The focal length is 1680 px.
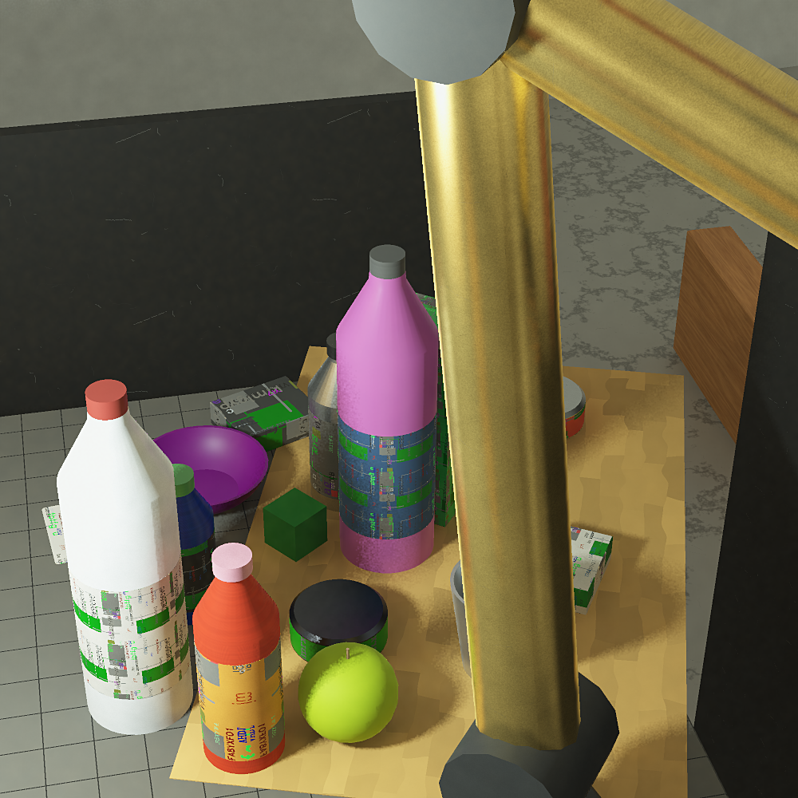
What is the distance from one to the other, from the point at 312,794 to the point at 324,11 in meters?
2.998

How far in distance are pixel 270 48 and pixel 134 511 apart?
2.964 meters

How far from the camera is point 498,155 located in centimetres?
93.3

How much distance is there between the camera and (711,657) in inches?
85.46

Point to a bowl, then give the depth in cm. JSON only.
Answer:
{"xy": [218, 462], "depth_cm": 166.4}

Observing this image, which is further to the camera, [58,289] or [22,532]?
[58,289]

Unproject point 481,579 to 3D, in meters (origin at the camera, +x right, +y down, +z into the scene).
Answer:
(0.054, 0.118, 1.101)

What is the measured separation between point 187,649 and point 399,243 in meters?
0.724

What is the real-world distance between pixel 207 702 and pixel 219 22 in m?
2.916

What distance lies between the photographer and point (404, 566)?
5.055 ft

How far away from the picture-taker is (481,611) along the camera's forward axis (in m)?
1.117

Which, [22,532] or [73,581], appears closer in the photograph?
[73,581]

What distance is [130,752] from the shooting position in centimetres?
135.9

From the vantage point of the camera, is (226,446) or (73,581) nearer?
(73,581)

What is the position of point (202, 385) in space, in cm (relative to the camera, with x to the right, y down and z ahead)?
(-23.5, -1.6, 201.2)

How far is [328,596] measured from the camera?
1462 millimetres

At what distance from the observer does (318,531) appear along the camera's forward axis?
1.560 meters

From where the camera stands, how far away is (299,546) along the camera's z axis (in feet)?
5.074

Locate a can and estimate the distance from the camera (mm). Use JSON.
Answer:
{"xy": [337, 617], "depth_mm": 1440}
